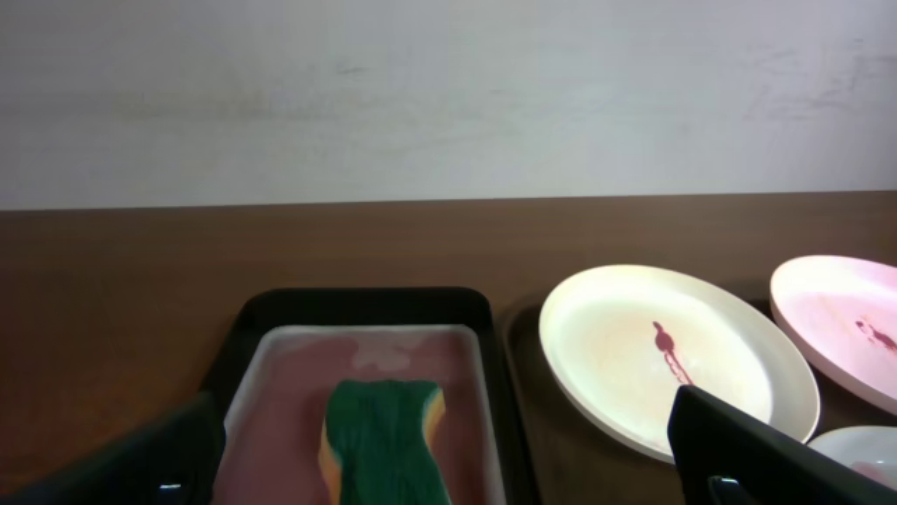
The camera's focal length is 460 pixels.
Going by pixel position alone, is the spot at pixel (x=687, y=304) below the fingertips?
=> No.
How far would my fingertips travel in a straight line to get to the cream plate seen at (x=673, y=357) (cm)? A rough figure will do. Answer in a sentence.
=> The straight-line distance between the gripper tips and the cream plate seen at (x=673, y=357) is 31 centimeters.
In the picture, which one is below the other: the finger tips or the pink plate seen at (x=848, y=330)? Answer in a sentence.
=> In the picture, the finger tips are below the pink plate seen at (x=848, y=330).
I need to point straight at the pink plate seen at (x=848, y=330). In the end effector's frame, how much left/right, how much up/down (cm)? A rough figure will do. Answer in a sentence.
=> The in-plane displacement from the gripper axis to the pink plate seen at (x=848, y=330) amounts to 33 centimeters right and 15 centimeters down.
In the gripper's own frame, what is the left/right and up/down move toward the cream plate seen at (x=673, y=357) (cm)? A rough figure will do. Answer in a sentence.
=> The alignment correction needed for the cream plate seen at (x=673, y=357) in gripper coordinates is 17 centimeters right and 15 centimeters down.
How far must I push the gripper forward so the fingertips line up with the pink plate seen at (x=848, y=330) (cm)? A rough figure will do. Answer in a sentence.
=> Projected onto the approach axis, the distance from the fingertips to the pink plate seen at (x=848, y=330) comes to 24 centimeters.
